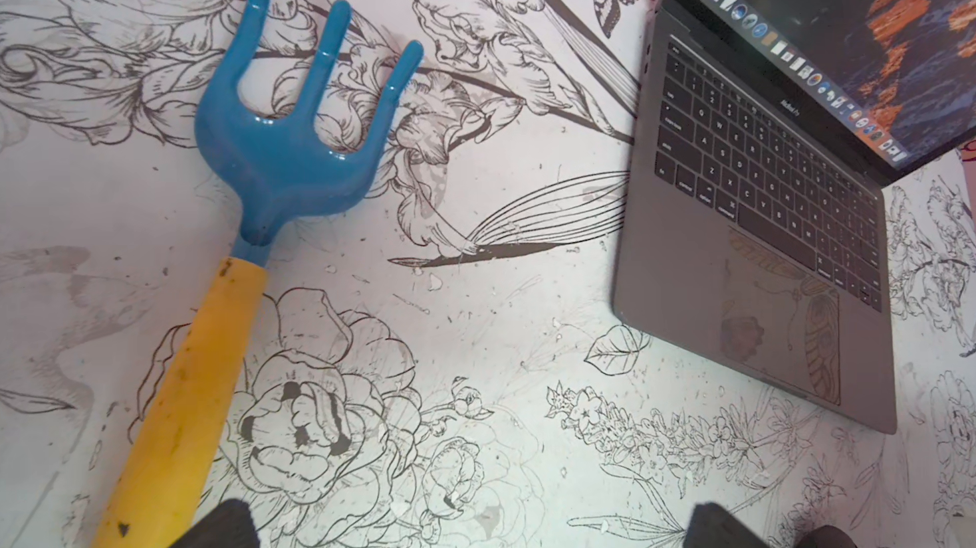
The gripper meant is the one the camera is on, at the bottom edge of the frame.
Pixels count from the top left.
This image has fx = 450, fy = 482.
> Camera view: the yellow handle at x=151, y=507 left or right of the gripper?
left
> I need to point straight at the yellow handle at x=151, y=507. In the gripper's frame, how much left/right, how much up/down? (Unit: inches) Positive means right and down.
-3.8, 1.2
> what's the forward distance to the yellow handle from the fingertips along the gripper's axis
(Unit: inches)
1.1
